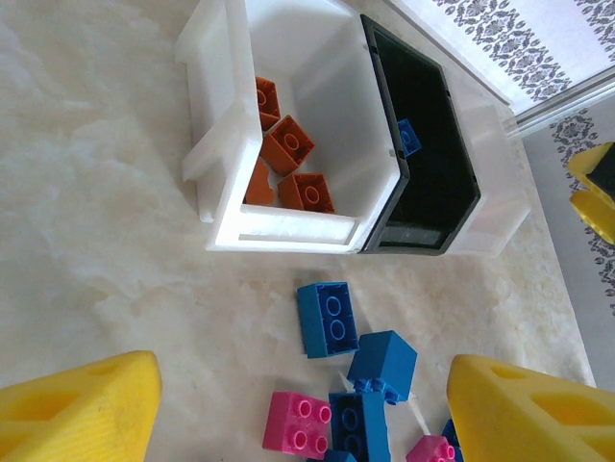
what's the forward distance to the blue brick near (357, 413) from the fingertips along the gripper's pointing direction
Use metres. Roughly is fine.

Roughly 0.10 m.

What's the forward offset of the blocky pink plastic lego near (300, 418) from the fingertips along the tool axis in metres? Roughly is fine.

0.08 m from the fingertips.

how far forward must the claw go to be level with the blue lego near (325, 307)
Use metres. Roughly is fine.

Around 0.14 m to go.

what sideways move puts the gripper in line with the blue brick near (357, 413) in metres? Roughly is fine.

Should be 0.03 m right.

Compared with the jaws, is the blue lego near (325, 307) on the left or the right?

That's right.

Need the vertical delta between the gripper's pointing axis and the blocky pink plastic lego near (300, 418) in tool coordinates. Use metres. Roughly is fine.

I'd say 0.12 m down.

